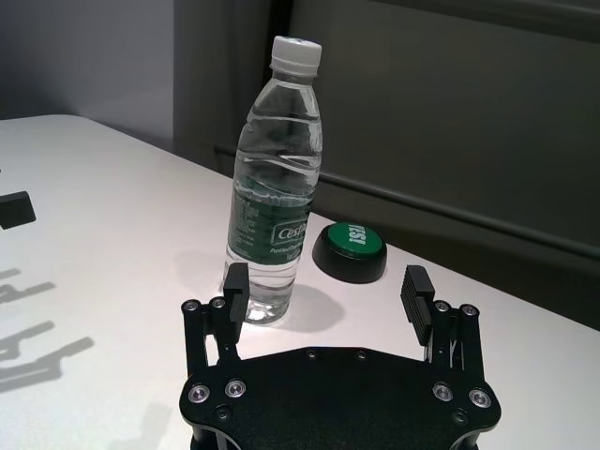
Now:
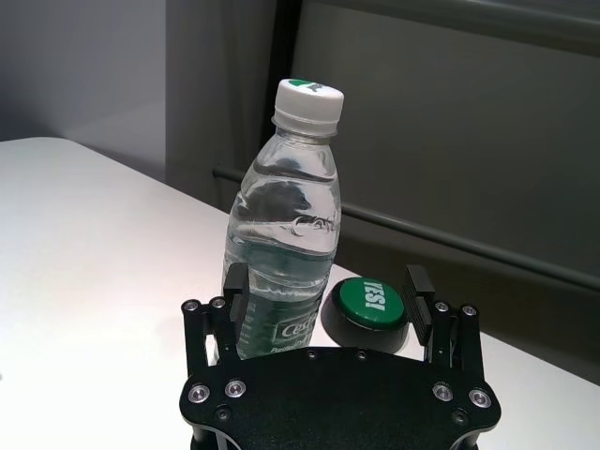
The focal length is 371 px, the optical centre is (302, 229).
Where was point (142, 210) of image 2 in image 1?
[154, 174]
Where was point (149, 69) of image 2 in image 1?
[157, 49]
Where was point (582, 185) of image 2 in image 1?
[553, 155]
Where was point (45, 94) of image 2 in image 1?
[61, 74]
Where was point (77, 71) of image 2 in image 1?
[91, 53]
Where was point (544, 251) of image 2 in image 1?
[520, 219]
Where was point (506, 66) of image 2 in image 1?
[482, 46]
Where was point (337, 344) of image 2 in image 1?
[325, 274]
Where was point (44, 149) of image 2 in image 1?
[61, 125]
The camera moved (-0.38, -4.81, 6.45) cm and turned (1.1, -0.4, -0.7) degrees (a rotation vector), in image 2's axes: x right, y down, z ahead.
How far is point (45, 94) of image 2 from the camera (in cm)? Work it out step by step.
Same point in image 1: (61, 74)
Lens distortion: small
Without the rotation = (61, 74) rotated by (-1.1, 0.4, 0.7) degrees = (68, 80)
Shift in x = 68 − 45 = 23 px
Pixels from centre = 68 − 302 = -234 px
Depth = (focal length × move right − pixels from centre × move ahead) ÷ shift = (371 × (-0.38) − (-234) × 6.45) ÷ 23 = (-140.98 − (-1509.3)) ÷ 23 = 1368.32 ÷ 23 = 59.5 cm
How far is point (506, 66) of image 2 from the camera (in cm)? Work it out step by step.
Same point in image 1: (482, 46)
Lens distortion: small
Without the rotation = (482, 46) rotated by (-1.1, 0.4, 0.7) degrees = (486, 56)
Shift in x = 486 − 506 = -20 px
Pixels from centre = 486 − 302 = 184 px
Depth = (focal length × move right − pixels from centre × move ahead) ÷ shift = (371 × (-0.38) − 184 × 6.45) ÷ (-20) = (-140.98 − 1186.8) ÷ (-20) = -1327.78 ÷ (-20) = 66.4 cm
